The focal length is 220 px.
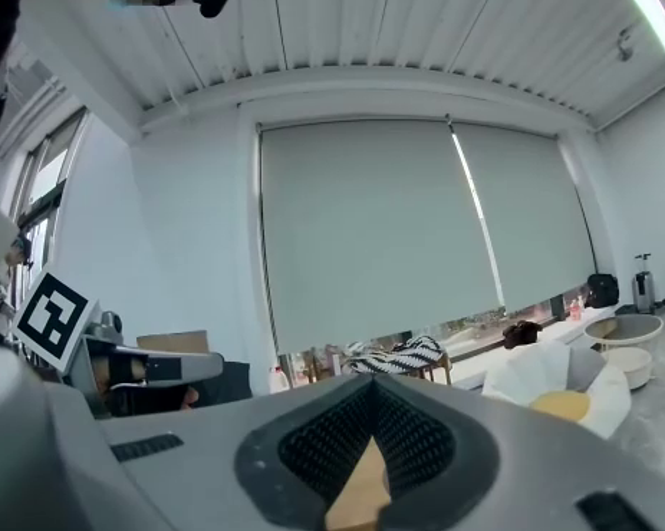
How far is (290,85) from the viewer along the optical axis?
1.45 meters

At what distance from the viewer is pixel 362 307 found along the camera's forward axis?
4.747ft

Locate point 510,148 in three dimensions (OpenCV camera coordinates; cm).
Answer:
(180.5, -126.5, 161.8)

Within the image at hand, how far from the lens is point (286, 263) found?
1.52 m

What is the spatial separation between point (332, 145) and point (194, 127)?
1.19m

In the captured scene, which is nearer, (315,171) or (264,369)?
(264,369)

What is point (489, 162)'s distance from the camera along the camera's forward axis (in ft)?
5.22

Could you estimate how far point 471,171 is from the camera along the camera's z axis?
5.179 ft

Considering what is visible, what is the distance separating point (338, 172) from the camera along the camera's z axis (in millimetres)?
1616

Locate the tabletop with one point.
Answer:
[358,497]

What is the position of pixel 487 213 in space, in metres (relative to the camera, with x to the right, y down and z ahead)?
(1.299, -0.460, 1.510)

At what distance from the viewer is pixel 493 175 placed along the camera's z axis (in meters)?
1.57

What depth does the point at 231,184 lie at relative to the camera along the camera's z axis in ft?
4.71

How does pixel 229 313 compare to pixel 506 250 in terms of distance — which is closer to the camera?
pixel 229 313

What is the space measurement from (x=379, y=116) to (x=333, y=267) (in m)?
1.43

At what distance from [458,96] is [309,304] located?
225.3 cm

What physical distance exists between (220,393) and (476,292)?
5.729 feet
